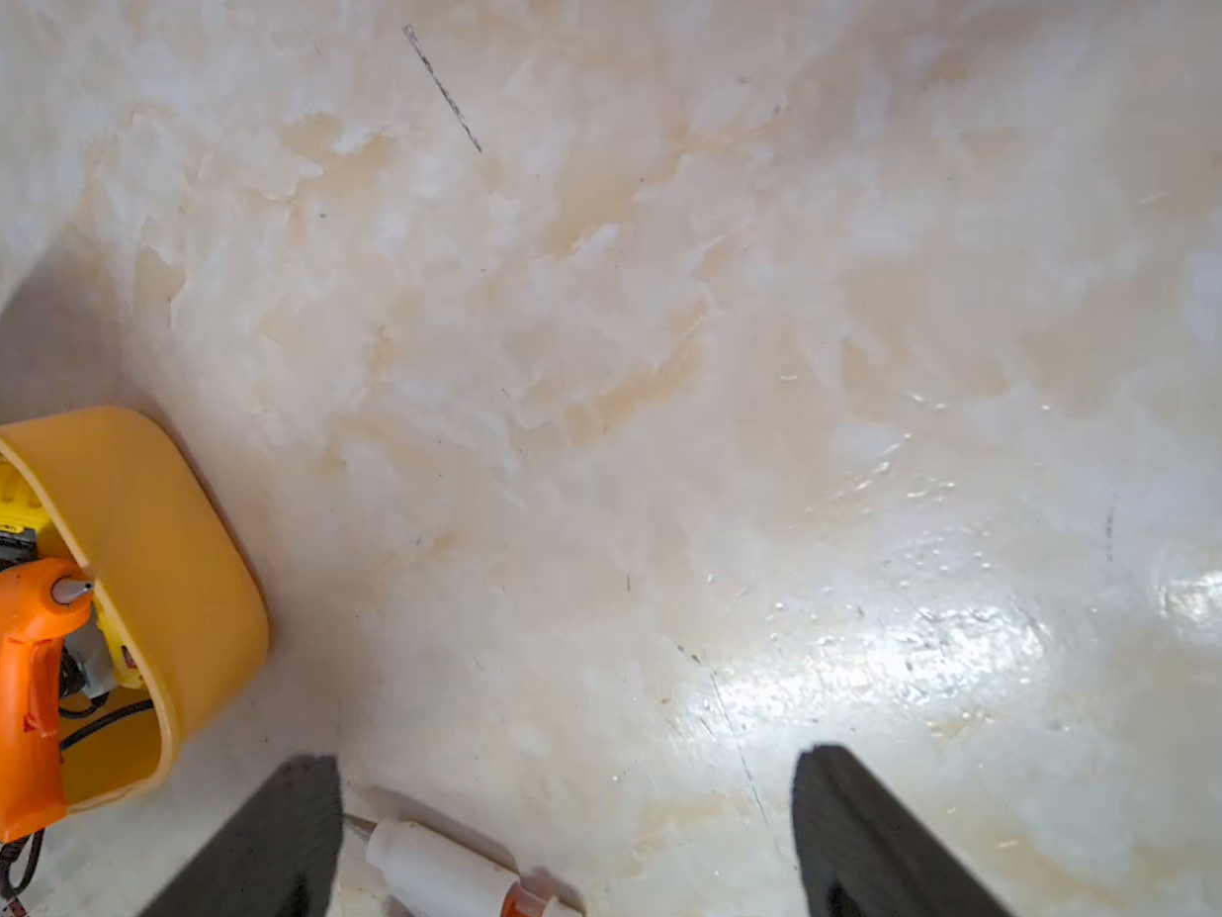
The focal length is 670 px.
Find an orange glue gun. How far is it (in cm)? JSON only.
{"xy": [34, 601], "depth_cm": 26.2}
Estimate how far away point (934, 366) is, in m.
0.174
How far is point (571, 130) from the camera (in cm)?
19.7
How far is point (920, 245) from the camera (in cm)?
16.7
